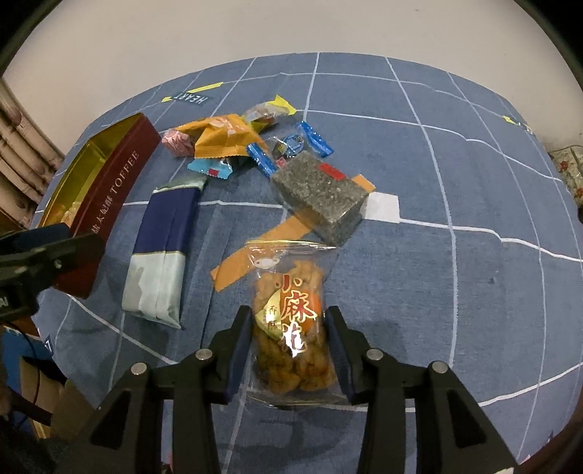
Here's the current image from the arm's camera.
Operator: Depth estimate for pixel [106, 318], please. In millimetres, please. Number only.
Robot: 149
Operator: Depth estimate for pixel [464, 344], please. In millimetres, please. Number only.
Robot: 101
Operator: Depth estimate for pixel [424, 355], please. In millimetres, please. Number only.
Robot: 106
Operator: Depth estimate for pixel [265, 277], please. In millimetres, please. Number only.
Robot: 117
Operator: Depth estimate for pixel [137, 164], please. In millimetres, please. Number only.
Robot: 213
